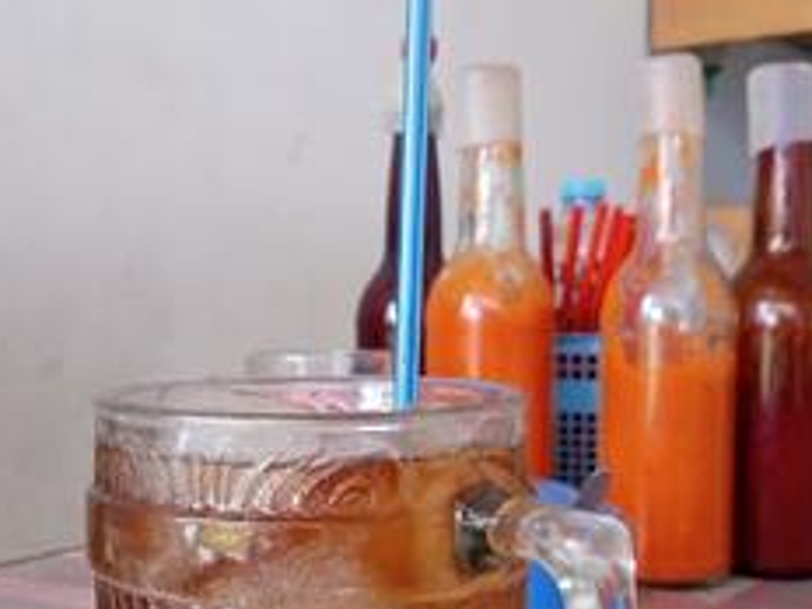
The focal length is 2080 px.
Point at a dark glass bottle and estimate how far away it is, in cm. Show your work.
Location: (789, 344)
Edge pixels: (785, 64), (789, 575)
Size in pixels = √((789 − 785)² + (575 − 64)²) = 511 px
True size ≈ 20.5 cm
Distance = focal length × true size / size in pixels = 2080 × 20.5 / 511 = 83.4 cm
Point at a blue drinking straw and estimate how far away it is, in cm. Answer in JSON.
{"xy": [414, 169], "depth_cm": 47.6}
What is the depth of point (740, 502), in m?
0.856
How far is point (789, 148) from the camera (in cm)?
82.7
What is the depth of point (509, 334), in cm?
79.8
